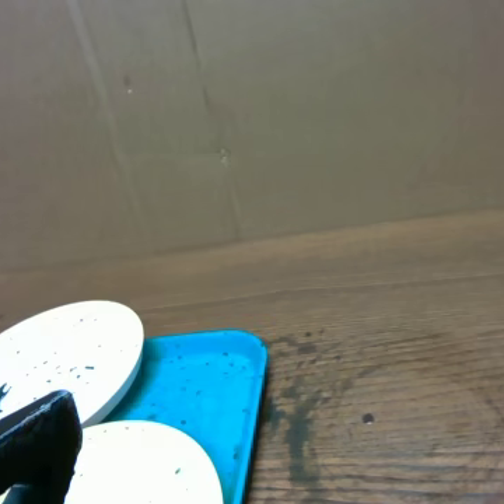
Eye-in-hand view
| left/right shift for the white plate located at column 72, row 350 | Left by 217mm. |
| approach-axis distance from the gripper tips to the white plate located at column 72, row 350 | 283mm. |
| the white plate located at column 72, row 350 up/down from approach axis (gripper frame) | Down by 199mm. |
